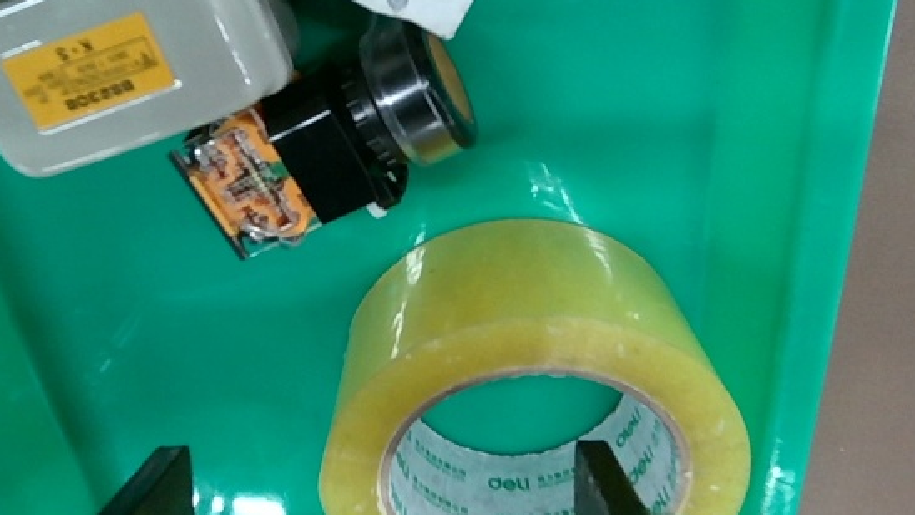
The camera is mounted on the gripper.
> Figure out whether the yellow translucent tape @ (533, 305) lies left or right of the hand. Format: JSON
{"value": "right"}
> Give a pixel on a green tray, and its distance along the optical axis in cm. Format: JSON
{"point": [688, 52], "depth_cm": 16.5}
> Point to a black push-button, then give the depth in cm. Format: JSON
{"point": [349, 137], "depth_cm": 14.5}
